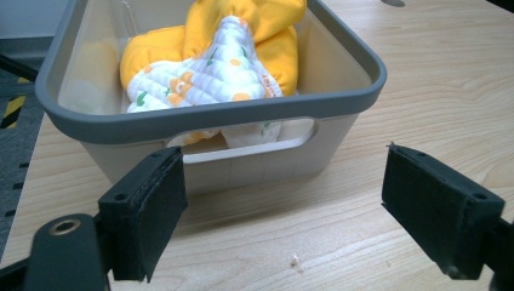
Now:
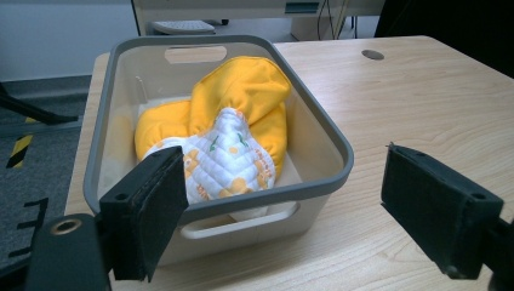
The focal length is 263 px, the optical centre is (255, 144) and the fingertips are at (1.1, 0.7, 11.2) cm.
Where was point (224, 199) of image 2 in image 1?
[224, 104]
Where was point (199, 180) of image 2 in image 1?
[192, 100]
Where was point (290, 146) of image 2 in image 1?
[301, 82]
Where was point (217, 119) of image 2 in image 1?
[216, 33]
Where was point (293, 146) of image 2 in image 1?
[305, 81]
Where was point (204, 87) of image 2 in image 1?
[201, 8]
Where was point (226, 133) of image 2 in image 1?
[227, 44]
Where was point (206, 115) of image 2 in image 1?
[204, 37]
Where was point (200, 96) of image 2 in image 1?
[197, 18]
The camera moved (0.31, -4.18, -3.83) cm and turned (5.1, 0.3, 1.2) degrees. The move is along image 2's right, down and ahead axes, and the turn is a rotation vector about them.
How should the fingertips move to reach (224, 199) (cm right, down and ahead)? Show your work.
In image 1: (224, 104)
Lens distortion: small
Corrected for the turn = (224, 104) rotated by (-5.1, -0.3, -1.2) degrees = (222, 128)
Parallax in y = 128 - 199 = -71 px
Pixels from centre = 128 - 144 = -16 px
Depth = (focal length * move down - pixels from centre * move ahead) / parallax = (263 * (-4.18) - (-16) * (-3.83)) / (-71) = (-1099.34 - 61.28) / (-71) = -1160.62 / (-71) = 16.3 cm
Right of the camera = (x - centre x) * depth / focal length = (224 - 255) * 16.3 / 263 = -1.9 cm
Down from the camera = (y - centre y) * depth / focal length = (199 - 144) * 16.3 / 263 = 3.4 cm
From the fingertips = (right, down, depth) - fingertips = (-1.9, 3.4, 16.3) - (1.1, 0.7, 11.2) = (-3.0, 2.7, 5.1) cm
Would the fingertips close on that exact spot? no
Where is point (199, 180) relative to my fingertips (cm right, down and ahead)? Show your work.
In image 1: (192, 100)
Lens distortion: small
Corrected for the turn = (192, 100) rotated by (-5.1, -0.3, -1.2) degrees = (191, 125)
Parallax in y = 125 - 180 = -55 px
Pixels from centre = 125 - 144 = -19 px
Depth = (focal length * move down - pixels from centre * move ahead) / parallax = (263 * (-4.18) - (-19) * (-3.83)) / (-55) = (-1099.34 - 72.77) / (-55) = -1172.11 / (-55) = 21.3 cm
Right of the camera = (x - centre x) * depth / focal length = (199 - 255) * 21.3 / 263 = -4.5 cm
Down from the camera = (y - centre y) * depth / focal length = (180 - 144) * 21.3 / 263 = 2.9 cm
From the fingertips = (right, down, depth) - fingertips = (-4.5, 2.9, 21.3) - (1.1, 0.7, 11.2) = (-5.6, 2.2, 10.1) cm
Would the fingertips close on that exact spot? no
